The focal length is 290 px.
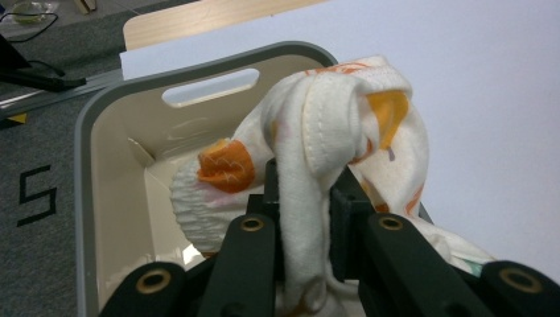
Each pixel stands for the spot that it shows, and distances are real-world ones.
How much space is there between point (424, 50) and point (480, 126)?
11.6 cm

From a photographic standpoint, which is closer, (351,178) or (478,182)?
(351,178)

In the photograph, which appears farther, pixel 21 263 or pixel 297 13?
pixel 21 263

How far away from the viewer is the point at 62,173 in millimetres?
1055

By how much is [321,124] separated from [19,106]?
159.4cm

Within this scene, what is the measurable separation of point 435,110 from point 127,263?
12.53 inches

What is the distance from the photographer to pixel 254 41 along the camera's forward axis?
35.7 centimetres

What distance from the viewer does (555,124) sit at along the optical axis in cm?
29.7

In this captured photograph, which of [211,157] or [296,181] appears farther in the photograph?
[211,157]

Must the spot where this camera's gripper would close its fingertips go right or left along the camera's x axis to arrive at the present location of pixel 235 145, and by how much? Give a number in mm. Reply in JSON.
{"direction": "left", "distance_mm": 27}

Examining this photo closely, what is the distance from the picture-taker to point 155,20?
415mm

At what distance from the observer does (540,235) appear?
0.244 m

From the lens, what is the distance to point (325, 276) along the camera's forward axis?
0.255 ft

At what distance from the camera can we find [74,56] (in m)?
1.339

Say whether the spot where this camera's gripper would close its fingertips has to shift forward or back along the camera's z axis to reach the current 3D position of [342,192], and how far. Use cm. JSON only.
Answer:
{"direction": "back", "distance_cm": 3.3}

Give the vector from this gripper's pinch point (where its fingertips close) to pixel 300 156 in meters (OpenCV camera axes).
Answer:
(-0.005, -0.007, -0.032)

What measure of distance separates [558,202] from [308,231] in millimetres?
307

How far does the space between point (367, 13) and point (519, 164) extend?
9.97 inches

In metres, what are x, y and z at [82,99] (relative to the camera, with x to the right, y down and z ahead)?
(-0.842, -0.251, 1.218)

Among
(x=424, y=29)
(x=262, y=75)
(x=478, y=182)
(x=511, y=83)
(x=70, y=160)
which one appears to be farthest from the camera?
(x=70, y=160)

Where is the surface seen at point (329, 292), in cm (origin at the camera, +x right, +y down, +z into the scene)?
(1.4, 3.8, 8.0)

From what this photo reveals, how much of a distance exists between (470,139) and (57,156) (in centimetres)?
131.7

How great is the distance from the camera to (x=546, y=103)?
0.310 m

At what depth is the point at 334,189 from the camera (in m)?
0.082

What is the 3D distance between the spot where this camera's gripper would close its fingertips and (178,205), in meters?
0.056

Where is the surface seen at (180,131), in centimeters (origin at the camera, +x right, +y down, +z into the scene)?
(-9.2, -2.5, 26.6)

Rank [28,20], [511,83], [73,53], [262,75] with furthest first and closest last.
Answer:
[28,20] > [73,53] > [511,83] > [262,75]
